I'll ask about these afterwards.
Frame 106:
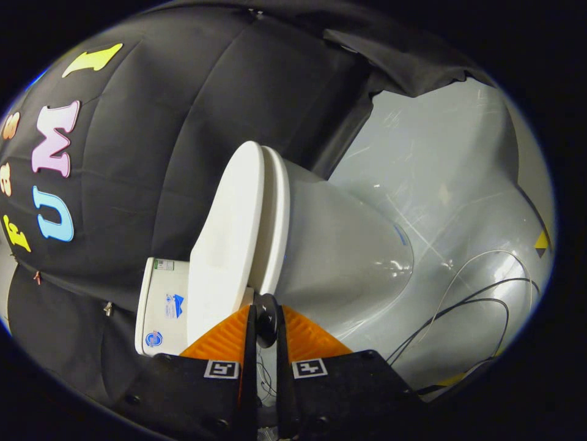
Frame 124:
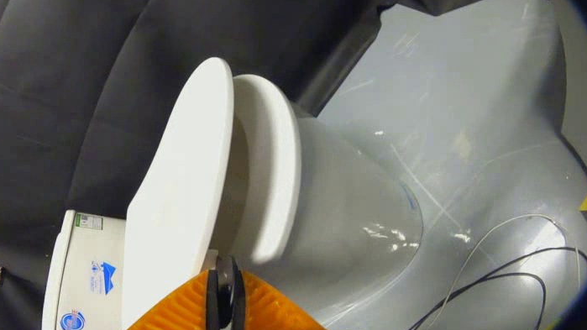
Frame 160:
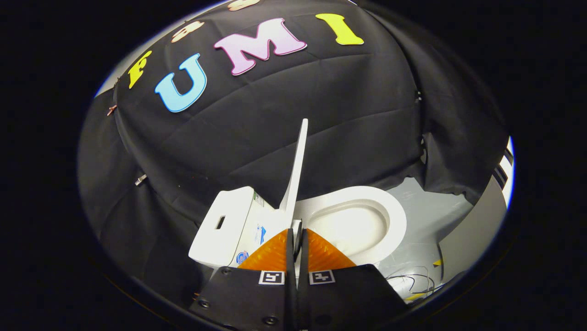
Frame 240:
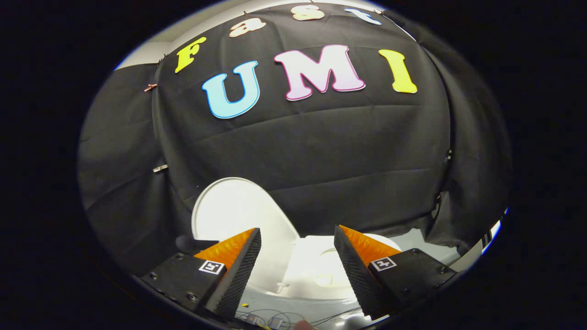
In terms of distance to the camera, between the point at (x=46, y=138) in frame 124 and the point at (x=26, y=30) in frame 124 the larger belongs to the point at (x=46, y=138) in frame 124.
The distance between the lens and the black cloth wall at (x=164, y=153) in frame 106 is 53.8 centimeters.
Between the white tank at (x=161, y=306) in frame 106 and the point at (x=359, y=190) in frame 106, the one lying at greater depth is the point at (x=359, y=190) in frame 106.
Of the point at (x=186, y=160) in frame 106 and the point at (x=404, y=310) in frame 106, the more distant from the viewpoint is the point at (x=186, y=160) in frame 106.
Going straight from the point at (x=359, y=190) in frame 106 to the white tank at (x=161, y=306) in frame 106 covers 72.3 centimeters.
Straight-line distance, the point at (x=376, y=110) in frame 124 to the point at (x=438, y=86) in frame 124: 18.8 centimeters.
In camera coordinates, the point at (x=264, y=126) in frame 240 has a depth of 66.3 centimeters.
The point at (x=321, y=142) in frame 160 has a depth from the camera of 72.1 centimeters.
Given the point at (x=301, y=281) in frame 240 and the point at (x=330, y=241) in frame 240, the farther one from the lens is the point at (x=330, y=241) in frame 240.
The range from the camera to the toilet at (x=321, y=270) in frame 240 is 46.8 centimeters.
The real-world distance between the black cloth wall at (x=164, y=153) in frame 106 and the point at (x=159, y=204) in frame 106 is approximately 23.1 centimeters.
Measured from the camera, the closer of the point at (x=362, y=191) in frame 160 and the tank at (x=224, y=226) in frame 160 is the tank at (x=224, y=226) in frame 160.
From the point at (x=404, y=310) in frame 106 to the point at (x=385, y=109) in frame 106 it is 79.1 centimeters.
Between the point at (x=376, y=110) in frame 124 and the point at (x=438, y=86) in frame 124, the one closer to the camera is the point at (x=438, y=86) in frame 124.
